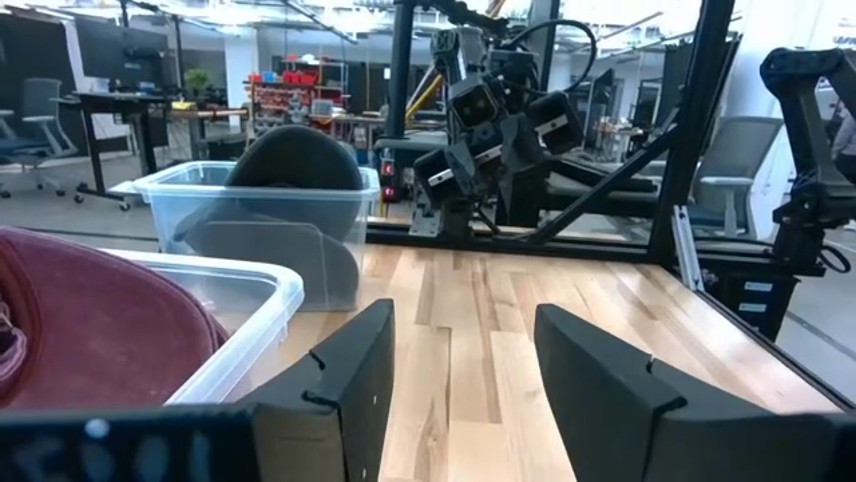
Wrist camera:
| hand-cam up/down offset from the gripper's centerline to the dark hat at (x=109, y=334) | Down 0.074 m. |
